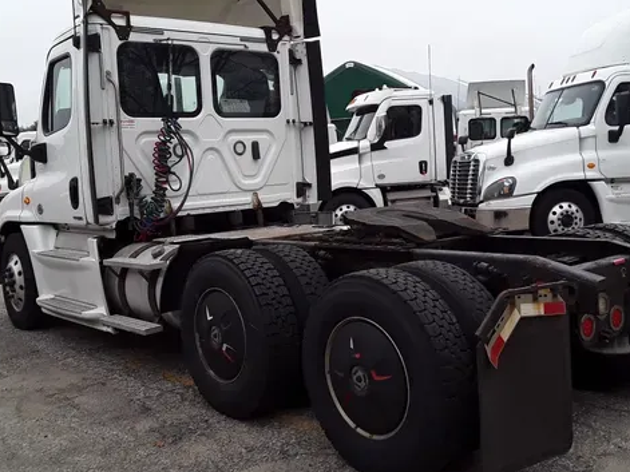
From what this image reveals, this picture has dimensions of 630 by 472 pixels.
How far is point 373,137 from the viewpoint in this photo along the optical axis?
1165 centimetres

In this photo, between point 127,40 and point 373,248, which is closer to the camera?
point 373,248

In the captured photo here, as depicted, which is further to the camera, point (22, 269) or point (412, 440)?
point (22, 269)

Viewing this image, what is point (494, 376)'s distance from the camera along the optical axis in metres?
2.82

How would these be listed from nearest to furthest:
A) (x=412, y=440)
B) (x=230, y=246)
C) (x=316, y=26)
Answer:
(x=412, y=440), (x=230, y=246), (x=316, y=26)

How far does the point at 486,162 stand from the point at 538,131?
1004 millimetres

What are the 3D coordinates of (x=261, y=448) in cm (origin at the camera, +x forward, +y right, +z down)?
(380, -29, 114)

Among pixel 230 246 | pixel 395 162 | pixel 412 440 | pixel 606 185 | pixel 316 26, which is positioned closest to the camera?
pixel 412 440

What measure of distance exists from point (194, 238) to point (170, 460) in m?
1.80

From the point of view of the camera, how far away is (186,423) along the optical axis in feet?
13.9

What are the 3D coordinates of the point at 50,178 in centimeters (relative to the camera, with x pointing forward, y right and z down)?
(601, -227, -50)

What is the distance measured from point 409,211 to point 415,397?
1.98 metres

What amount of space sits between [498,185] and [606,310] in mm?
6070

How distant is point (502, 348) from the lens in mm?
2810

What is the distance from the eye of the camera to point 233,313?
4126 millimetres

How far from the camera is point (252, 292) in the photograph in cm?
396

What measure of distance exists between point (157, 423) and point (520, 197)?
21.3 feet

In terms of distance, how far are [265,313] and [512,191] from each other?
6.23m

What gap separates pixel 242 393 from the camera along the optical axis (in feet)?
13.4

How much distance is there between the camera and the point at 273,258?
4.24 m

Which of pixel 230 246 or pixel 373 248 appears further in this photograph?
pixel 230 246

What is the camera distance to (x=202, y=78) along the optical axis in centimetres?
570

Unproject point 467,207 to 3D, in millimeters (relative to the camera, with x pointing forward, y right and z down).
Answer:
(9803, 2188, -404)
